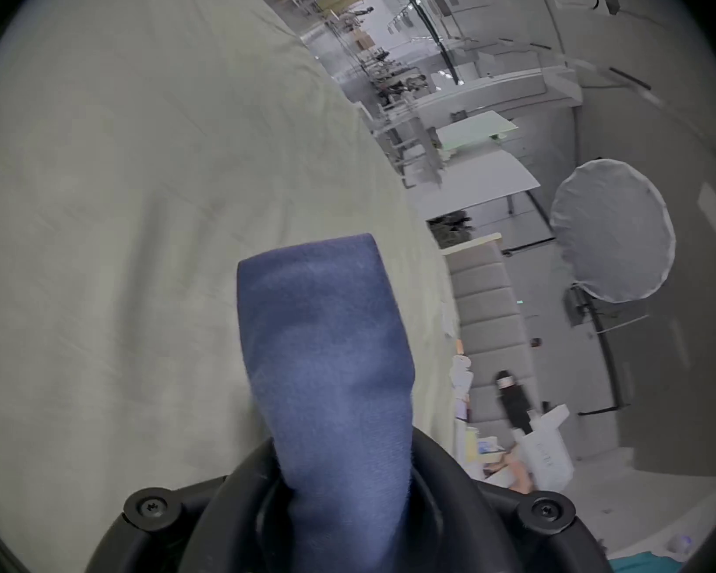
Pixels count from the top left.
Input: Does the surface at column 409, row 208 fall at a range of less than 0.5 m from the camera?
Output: no
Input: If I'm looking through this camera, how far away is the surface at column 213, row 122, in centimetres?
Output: 21.2 cm
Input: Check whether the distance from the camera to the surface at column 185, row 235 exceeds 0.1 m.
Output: yes
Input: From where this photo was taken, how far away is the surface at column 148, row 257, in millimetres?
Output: 135 mm
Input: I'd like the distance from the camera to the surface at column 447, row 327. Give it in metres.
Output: 0.962 m
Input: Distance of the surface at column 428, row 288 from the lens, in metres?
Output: 0.863 m
